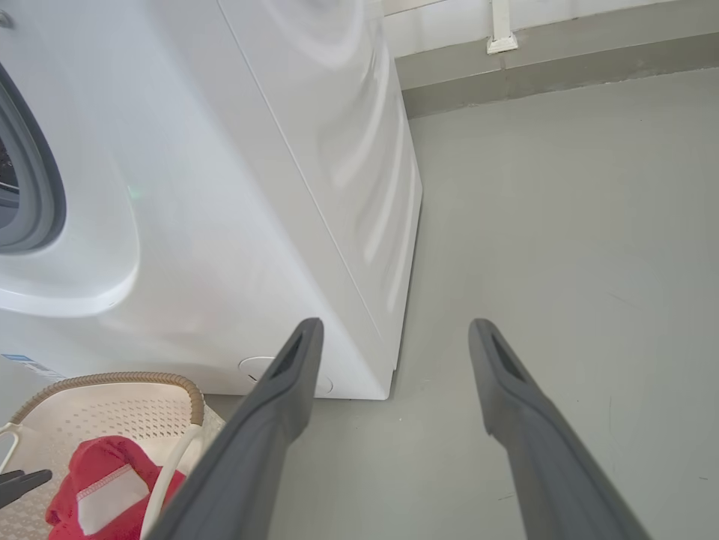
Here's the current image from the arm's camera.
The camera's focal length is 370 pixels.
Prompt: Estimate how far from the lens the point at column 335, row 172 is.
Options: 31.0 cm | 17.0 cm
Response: 31.0 cm

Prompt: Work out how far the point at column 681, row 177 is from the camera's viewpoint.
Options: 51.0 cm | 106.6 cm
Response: 51.0 cm

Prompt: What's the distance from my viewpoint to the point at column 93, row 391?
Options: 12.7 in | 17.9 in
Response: 17.9 in

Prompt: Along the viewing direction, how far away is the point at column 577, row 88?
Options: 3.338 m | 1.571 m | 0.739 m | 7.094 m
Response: 0.739 m

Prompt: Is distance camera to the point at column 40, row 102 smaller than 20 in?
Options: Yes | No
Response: Yes

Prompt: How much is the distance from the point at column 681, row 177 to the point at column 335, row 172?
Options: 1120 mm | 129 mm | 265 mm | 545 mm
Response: 545 mm

